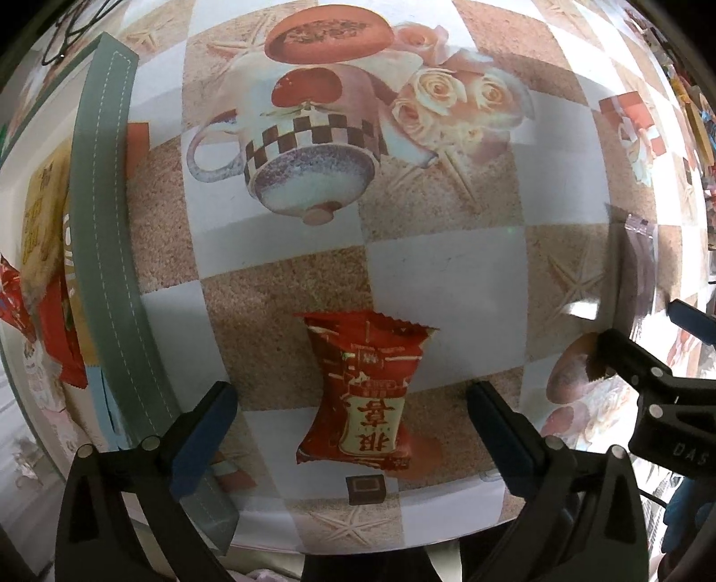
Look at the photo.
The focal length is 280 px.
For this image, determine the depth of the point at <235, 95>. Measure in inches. I'd say 3 inches.
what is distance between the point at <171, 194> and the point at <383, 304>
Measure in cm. Roughly 9 centimeters.
